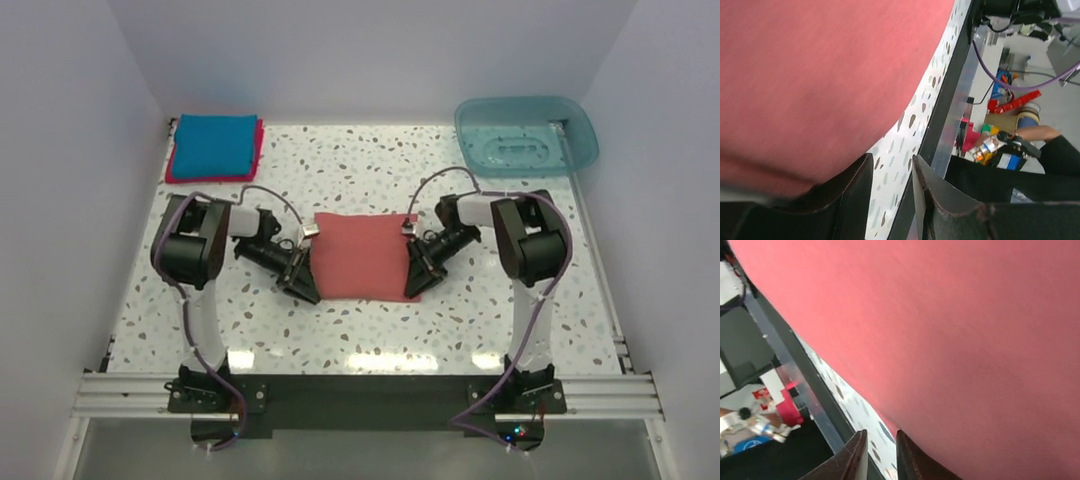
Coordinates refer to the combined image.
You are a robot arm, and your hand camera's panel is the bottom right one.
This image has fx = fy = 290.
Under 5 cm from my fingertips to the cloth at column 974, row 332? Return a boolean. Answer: false
